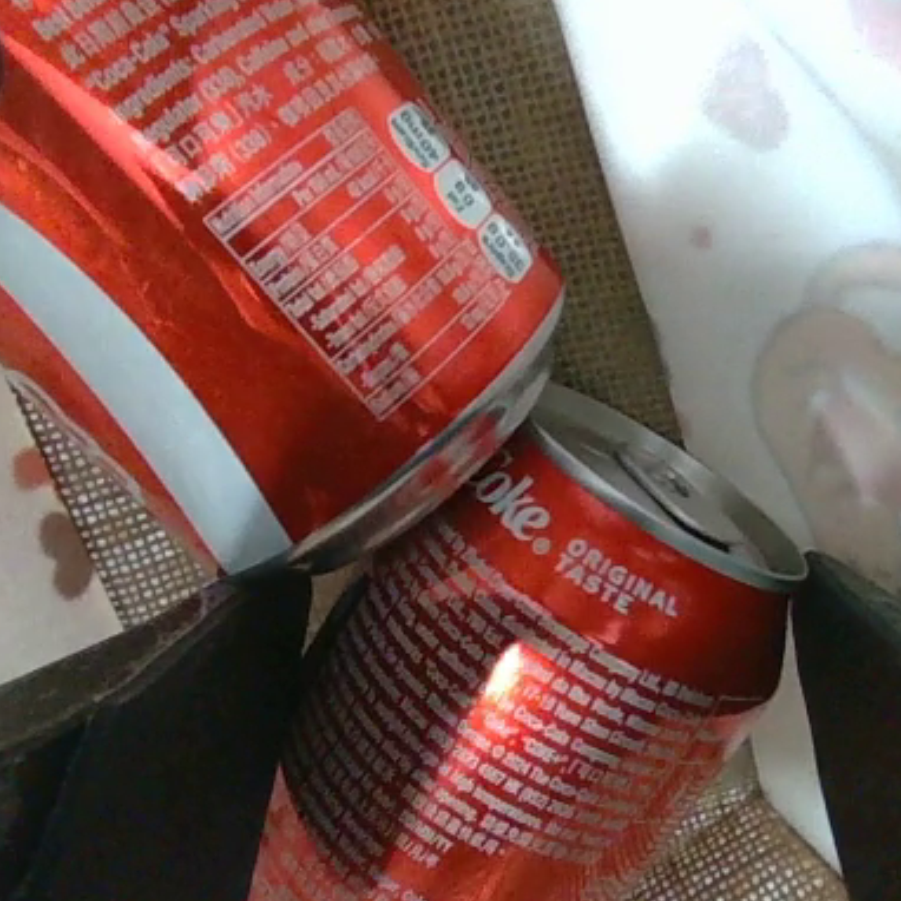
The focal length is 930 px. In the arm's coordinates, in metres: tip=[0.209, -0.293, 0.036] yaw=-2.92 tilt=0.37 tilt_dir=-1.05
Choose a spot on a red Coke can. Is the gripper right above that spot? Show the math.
Red Coke can: at (548, 663)
Going straight down, the gripper lands at: (566, 549)
Gap right in the image ≈ 0.003 m
Gap up in the image ≈ 0.014 m, after correcting for the viewing angle (in raw pixels, the point is below the landing spot)
Image right, in the arm's axes = (cos(yaw), sin(yaw)) = (cos(-2.92), sin(-2.92)) = (-0.976, -0.220)
Image up, in the arm's axes = (-sin(yaw), cos(yaw)) = (0.220, -0.976)
Move = gap right · image right + gap up · image up = 0.003 · (-0.976, -0.220) + 0.014 · (0.220, -0.976) = (0.000, -0.014) m
Target = tip + move = (0.209, -0.293) + (0.000, -0.014) = (0.209, -0.307) m
Distance to move = √(0.000² + (-0.014)²) = 0.014 m
Lined up (within 0.02 m)? 0.014 < 0.02, so yes
